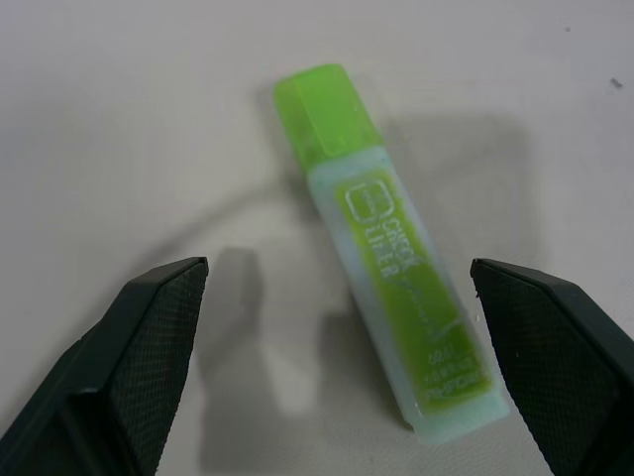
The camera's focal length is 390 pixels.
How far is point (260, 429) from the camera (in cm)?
10.4
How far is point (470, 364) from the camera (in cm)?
9.2
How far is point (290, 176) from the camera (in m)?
0.125
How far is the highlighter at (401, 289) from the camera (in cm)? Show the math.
Physical span ≈ 10.6 cm
Edges: (307, 71), (464, 433)
Span in the image = √((464 - 307)² + (433 - 71)²) = 395 px
Depth = focal length · physical span / span in the image = 390 · 10.6 / 395 = 10.5 cm
